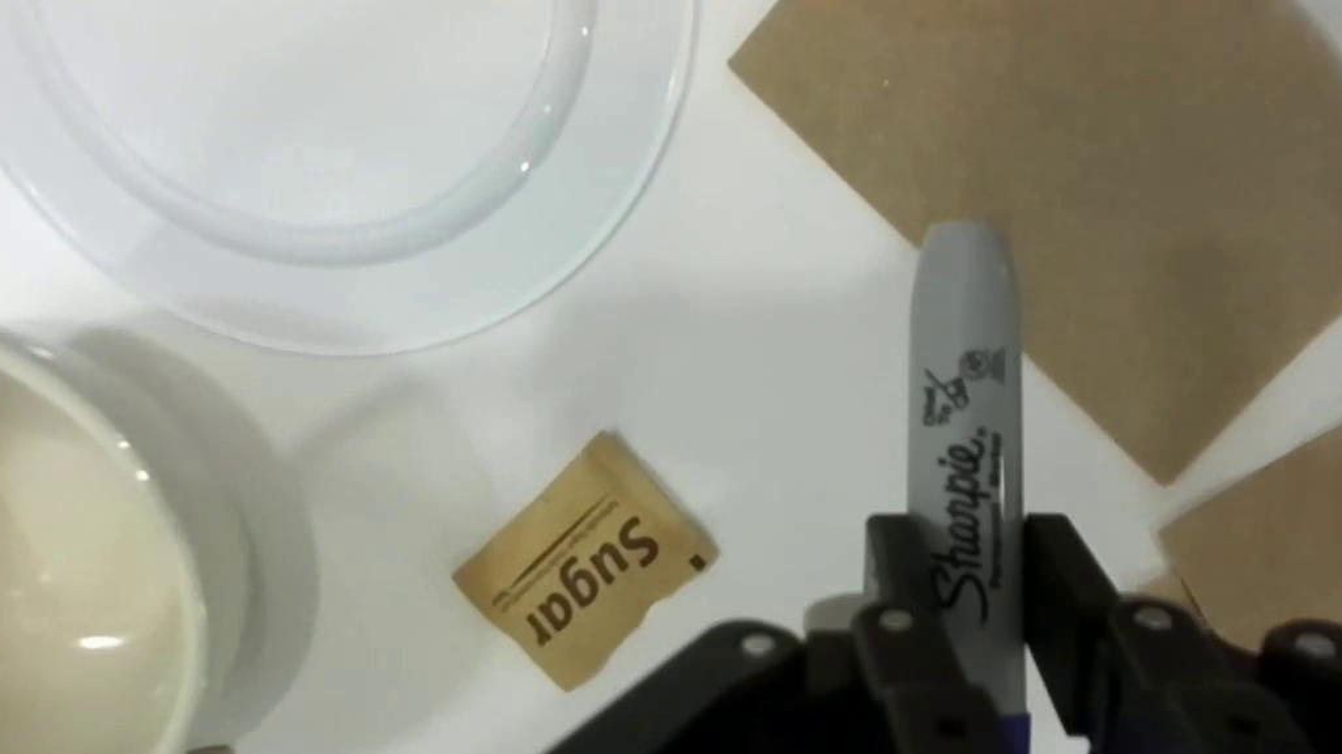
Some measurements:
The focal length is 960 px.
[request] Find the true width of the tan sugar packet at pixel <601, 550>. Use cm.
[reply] about 6.1 centimetres
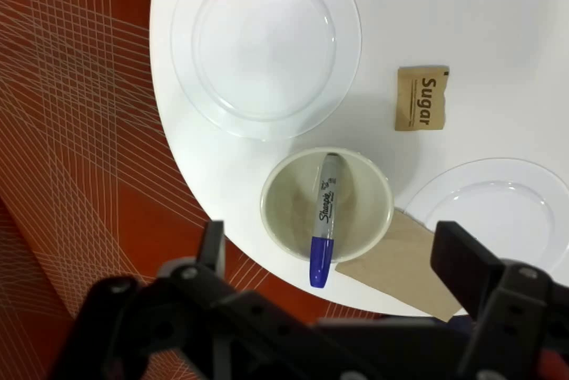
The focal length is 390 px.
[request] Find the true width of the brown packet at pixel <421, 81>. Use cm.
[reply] about 4.6 centimetres
